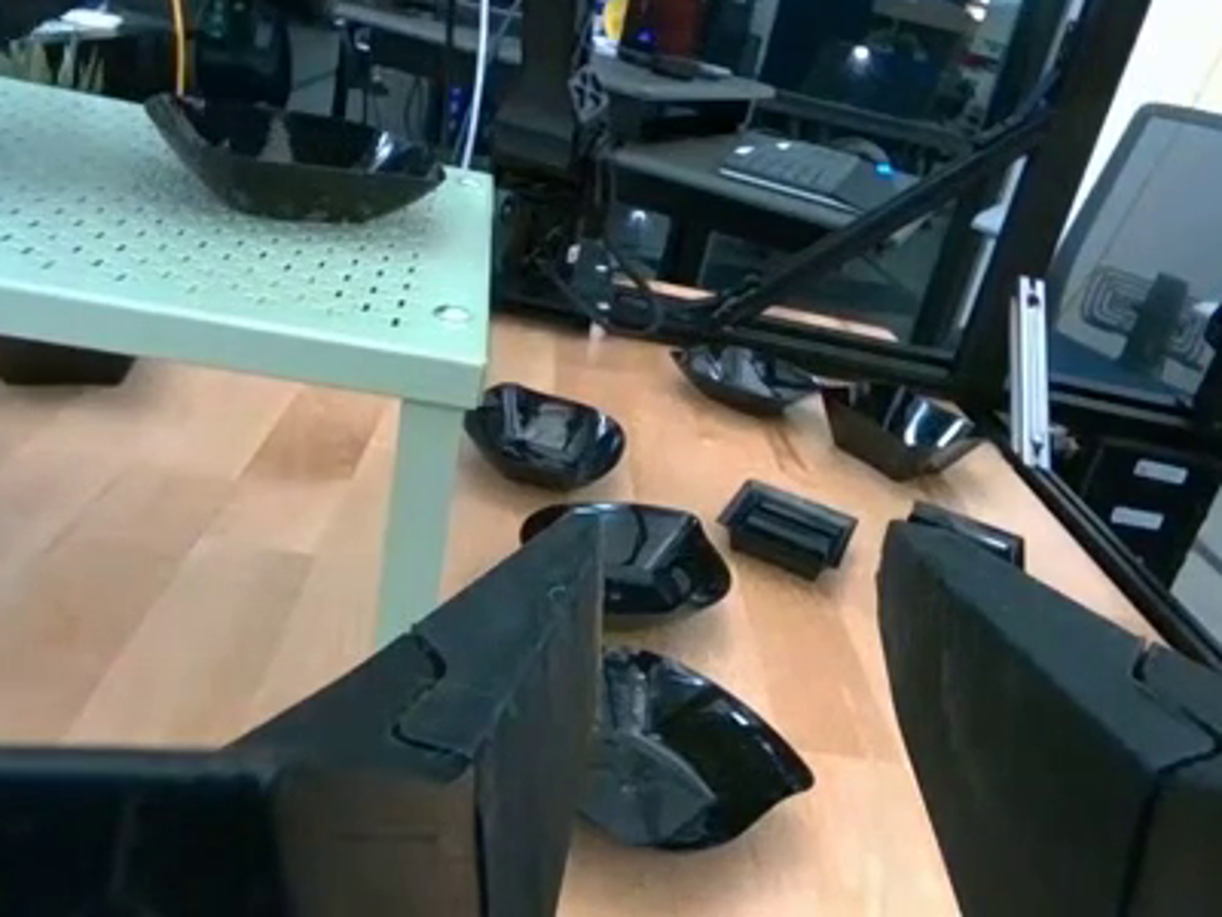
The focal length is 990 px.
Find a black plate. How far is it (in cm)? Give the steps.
Location: (346, 181)
Edges: (168, 143), (426, 192)
Size in the image = √((426 - 168)² + (192 - 143)²) = 263 px
Actual size ≈ 8.2 cm
Distance from the camera = focal length × actual size / size in the image = 990 × 8.2 / 263 = 30.9 cm
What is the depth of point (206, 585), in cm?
36.8
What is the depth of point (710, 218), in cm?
102.7
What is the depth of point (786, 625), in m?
0.433
